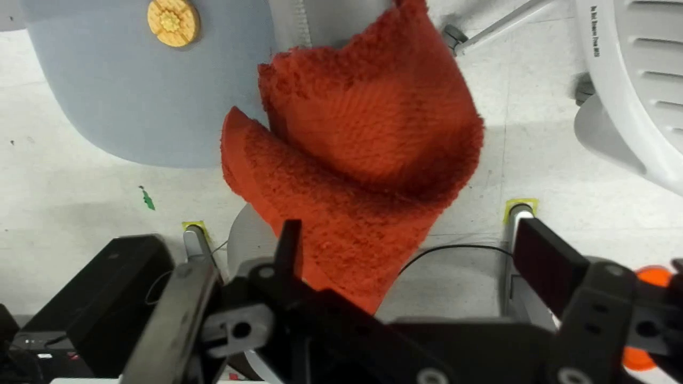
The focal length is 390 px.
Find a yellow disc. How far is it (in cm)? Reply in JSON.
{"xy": [164, 15], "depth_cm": 58.6}
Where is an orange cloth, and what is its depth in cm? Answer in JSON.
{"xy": [359, 167], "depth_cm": 18.9}
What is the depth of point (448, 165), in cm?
18.3
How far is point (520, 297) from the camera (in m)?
1.203
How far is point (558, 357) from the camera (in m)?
0.073
